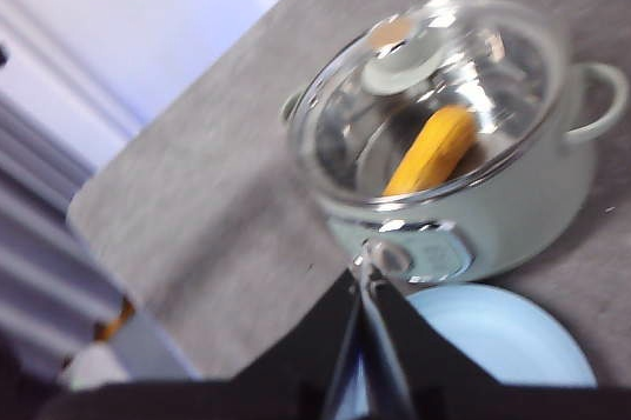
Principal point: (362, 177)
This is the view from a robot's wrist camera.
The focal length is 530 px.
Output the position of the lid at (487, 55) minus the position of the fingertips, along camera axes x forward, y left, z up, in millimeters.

(357, -116, 138)

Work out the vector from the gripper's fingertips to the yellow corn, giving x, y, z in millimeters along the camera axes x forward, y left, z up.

(327, -72, 61)

